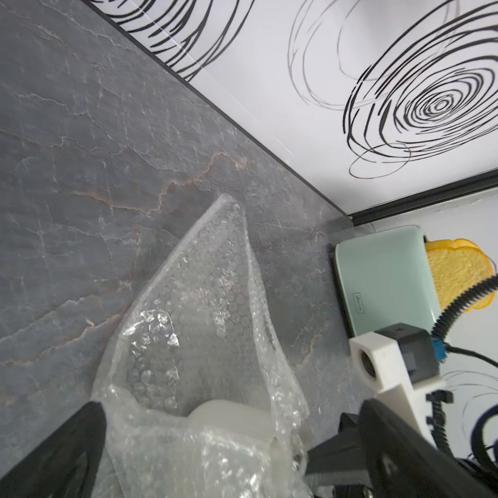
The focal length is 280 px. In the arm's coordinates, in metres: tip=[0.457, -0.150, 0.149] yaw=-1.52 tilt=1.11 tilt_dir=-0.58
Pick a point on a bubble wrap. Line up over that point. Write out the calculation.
Bubble wrap: pixel (192, 350)
Where the gripper would land: (64, 385)
Error right in the image: about 0.110 m
Error up in the image: about 0.022 m
Image right, in the arm's axes = (cos(yaw), sin(yaw)) = (cos(-1.52), sin(-1.52)) = (0.051, -0.999)
Image up, in the arm's axes = (-sin(yaw), cos(yaw)) = (0.999, 0.051)
Move = error right * image right + error up * image up = 0.110 * (0.051, -0.999) + 0.022 * (0.999, 0.051) = (0.028, -0.109) m
Target = tip + move = (0.457, -0.150) + (0.028, -0.109) = (0.485, -0.259) m
Distance to move = sqrt(0.028^2 + (-0.109)^2) = 0.113 m
Already lined up (within 0.02 m)? 0.113 >= 0.02, so no
